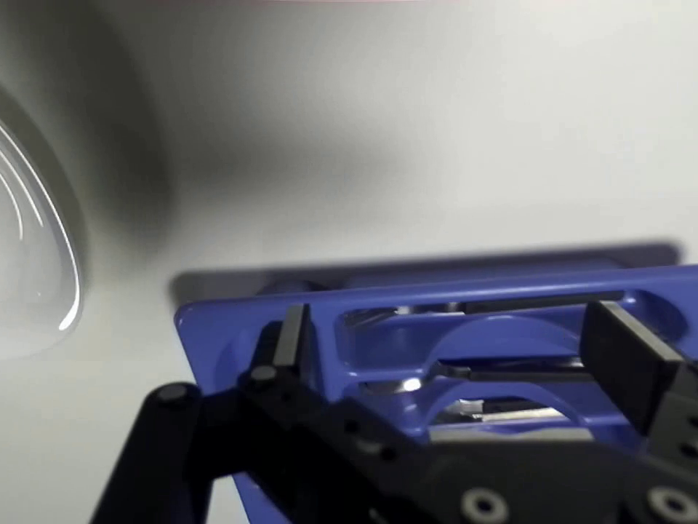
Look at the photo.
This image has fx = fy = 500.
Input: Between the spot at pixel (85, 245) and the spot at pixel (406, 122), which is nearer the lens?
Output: That's the spot at pixel (406, 122).
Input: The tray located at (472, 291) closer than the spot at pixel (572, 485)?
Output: No
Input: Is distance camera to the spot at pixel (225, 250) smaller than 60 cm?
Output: Yes
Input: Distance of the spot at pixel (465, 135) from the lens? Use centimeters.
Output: The depth is 28.4 cm.
